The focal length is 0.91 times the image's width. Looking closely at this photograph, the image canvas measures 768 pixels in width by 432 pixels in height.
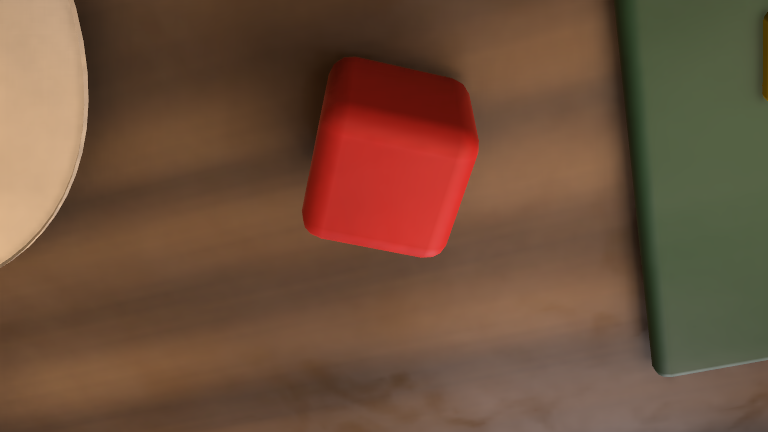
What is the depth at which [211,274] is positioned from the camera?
22.9cm

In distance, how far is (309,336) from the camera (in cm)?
24.4

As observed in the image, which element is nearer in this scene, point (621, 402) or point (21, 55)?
point (21, 55)

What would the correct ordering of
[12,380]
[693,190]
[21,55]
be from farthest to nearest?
1. [12,380]
2. [693,190]
3. [21,55]

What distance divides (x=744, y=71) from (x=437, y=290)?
0.110 meters

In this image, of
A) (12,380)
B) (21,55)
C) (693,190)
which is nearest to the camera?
(21,55)

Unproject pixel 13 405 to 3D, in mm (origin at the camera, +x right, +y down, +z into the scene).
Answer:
(-140, 72, 266)

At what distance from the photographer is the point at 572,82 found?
0.190 metres

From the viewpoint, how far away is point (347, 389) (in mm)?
259

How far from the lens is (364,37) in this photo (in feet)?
0.603

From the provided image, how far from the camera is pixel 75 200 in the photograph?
0.701 ft

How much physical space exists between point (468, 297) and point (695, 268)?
70mm

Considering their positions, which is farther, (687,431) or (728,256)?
(687,431)

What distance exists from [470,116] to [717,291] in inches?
4.17

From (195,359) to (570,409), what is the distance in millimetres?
139

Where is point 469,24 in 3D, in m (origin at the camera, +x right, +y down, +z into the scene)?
(0.022, -0.049, 0.181)

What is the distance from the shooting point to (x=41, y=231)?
0.199 meters

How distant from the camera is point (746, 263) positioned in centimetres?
21.1

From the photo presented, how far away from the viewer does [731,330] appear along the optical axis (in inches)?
8.90

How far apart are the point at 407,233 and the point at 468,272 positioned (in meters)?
0.061

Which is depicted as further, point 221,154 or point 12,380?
point 12,380

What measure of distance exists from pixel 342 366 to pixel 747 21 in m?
0.166

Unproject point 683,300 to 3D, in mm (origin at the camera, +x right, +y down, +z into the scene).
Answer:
(93, 26, 219)
